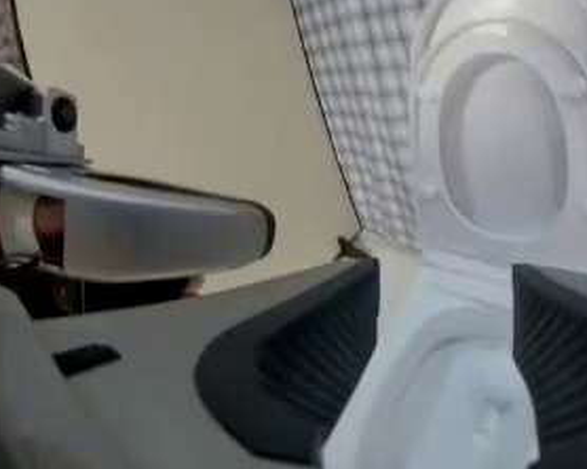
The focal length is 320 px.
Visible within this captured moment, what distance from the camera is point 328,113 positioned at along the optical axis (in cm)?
120.3

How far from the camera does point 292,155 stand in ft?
4.043

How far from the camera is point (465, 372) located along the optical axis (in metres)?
0.624

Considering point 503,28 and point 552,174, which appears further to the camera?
point 552,174

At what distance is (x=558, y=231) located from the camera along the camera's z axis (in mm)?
396

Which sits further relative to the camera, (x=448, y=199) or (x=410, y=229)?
(x=410, y=229)

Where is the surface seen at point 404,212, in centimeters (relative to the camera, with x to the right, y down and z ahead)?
(39.1, -6.7, 114.3)

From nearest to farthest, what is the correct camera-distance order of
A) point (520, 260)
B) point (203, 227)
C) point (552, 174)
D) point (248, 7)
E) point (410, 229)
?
point (203, 227) < point (552, 174) < point (520, 260) < point (248, 7) < point (410, 229)

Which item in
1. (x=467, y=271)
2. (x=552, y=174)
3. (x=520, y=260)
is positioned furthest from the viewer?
(x=467, y=271)

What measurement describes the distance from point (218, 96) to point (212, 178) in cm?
25.9

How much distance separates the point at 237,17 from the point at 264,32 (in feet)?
0.372

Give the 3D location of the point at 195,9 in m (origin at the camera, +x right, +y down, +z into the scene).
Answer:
(-0.361, -0.638, 0.884)

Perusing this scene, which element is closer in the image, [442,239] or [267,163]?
[442,239]

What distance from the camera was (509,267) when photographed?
1.678ft

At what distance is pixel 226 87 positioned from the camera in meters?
1.029

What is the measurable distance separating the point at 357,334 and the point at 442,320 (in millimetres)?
557

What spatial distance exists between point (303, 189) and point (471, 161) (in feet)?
2.736

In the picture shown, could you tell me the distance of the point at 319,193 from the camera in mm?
1341

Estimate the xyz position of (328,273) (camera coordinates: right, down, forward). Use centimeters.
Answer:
(1.0, 1.1, 9.8)

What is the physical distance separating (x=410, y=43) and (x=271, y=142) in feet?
2.069

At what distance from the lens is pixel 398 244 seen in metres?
1.330

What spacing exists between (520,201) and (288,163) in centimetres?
89.4

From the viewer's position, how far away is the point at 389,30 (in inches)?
28.01
